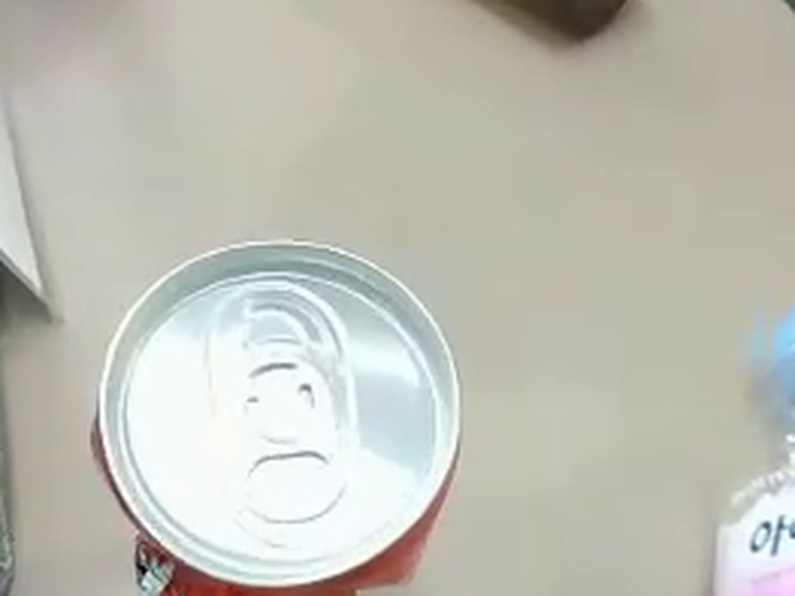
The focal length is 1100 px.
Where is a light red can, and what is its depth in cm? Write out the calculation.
Position in the image: (276, 425)
Edges: (96, 442), (439, 511)
Span in pixels = sqrt((439 - 96)^2 + (511 - 442)^2) = 350 px
Actual span: about 4.8 cm
Depth = focal length * actual span / span in pixels = 1100 * 4.8 / 350 = 15.1 cm
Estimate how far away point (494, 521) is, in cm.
27.2
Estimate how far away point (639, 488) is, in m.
0.274
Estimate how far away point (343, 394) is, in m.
0.155
